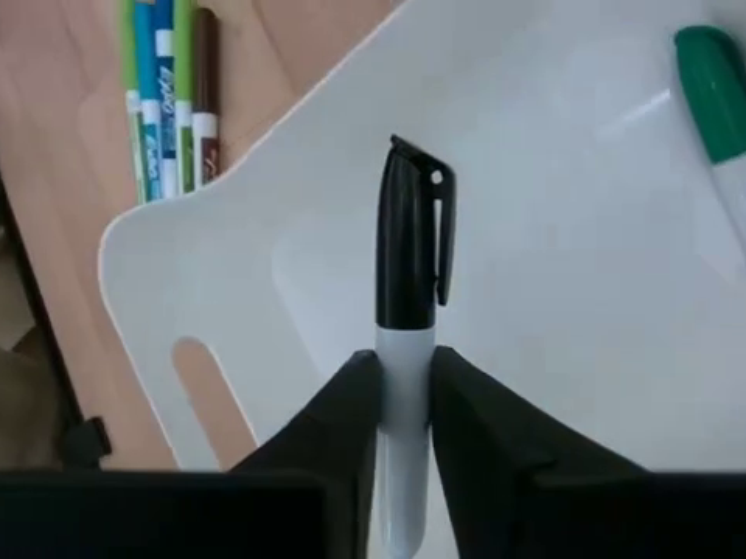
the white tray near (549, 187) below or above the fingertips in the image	above
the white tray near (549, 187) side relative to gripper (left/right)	right
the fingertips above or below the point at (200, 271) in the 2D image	below
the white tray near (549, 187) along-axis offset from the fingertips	7 cm
